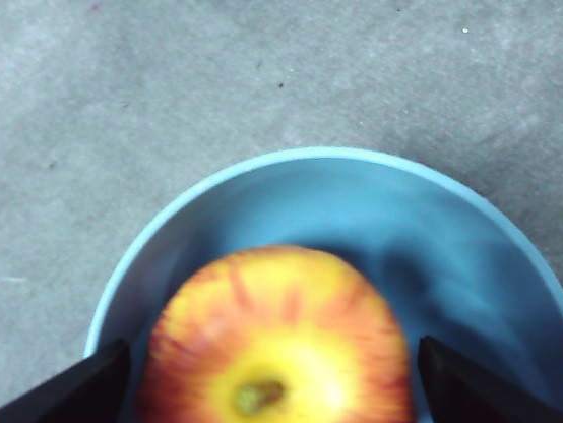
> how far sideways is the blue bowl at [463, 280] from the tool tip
Right: 5.4 cm
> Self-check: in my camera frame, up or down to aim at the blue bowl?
Up
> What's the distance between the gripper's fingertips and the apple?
2.1 cm
